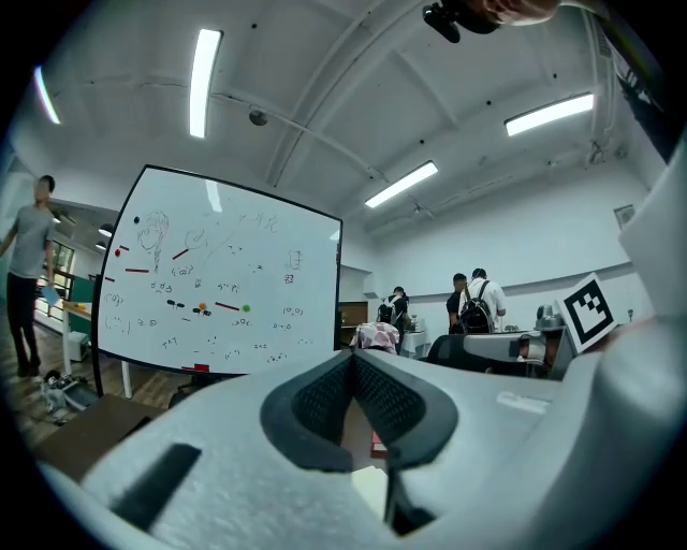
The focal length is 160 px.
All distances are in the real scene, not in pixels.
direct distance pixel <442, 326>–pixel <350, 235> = 9.3 feet
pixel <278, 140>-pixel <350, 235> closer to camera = Pixel <278, 140>
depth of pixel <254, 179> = 8.6 feet
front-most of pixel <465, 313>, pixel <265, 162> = Pixel <465, 313>
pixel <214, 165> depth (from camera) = 7.0 feet
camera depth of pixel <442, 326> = 9.0 feet
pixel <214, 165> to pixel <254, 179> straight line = 2.7 feet
